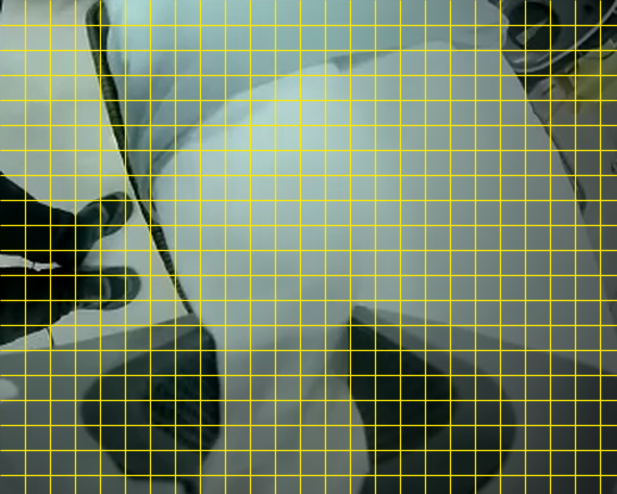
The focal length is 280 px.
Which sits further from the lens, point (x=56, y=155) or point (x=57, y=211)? Point (x=56, y=155).
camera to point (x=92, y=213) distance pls 69.9 cm.
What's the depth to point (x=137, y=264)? 80.3 cm.
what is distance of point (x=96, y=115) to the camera 79.8 cm.
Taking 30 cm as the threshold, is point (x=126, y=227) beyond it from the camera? Yep.
